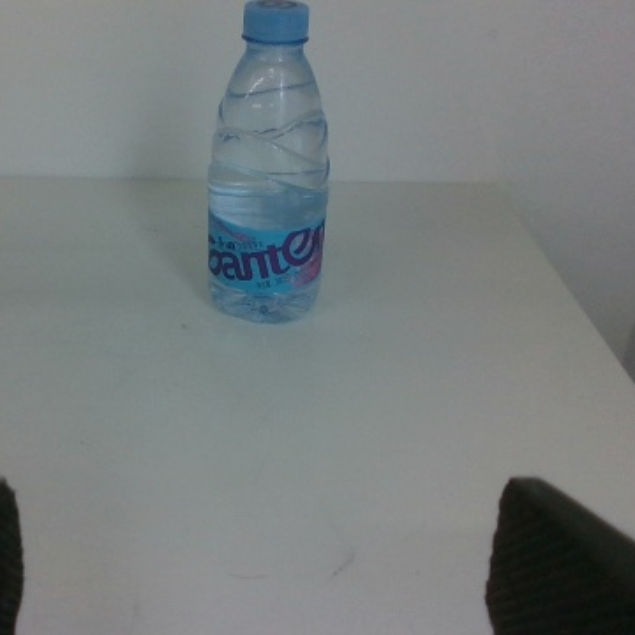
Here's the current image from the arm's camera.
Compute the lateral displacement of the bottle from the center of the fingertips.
Right 0.017 meters
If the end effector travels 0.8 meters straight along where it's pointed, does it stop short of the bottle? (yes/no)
No
